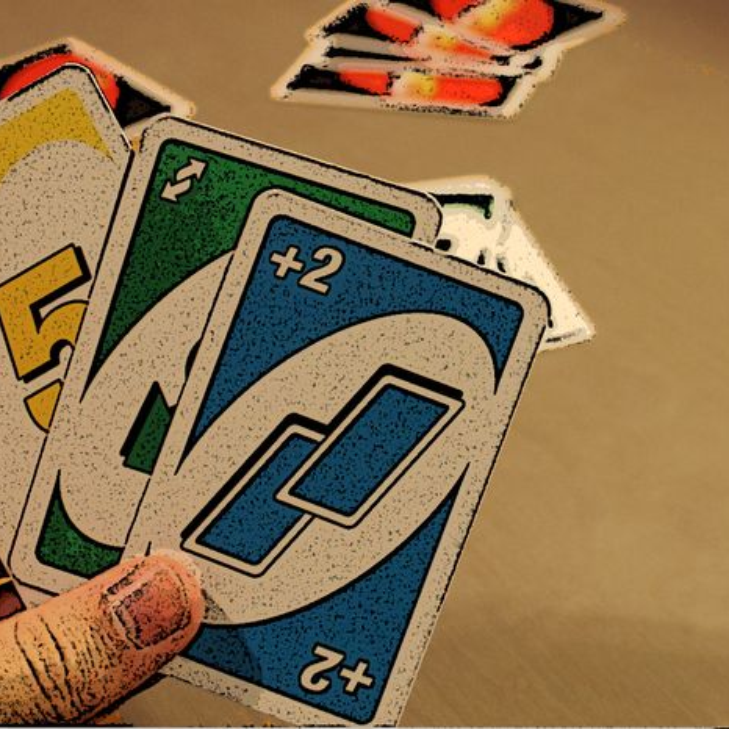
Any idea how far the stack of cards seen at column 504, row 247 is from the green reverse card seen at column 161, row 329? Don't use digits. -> ten centimetres
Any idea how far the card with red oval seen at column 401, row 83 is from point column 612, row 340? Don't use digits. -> ten centimetres
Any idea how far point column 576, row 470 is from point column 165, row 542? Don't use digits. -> nine centimetres
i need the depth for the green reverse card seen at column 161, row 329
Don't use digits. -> twenty-six centimetres
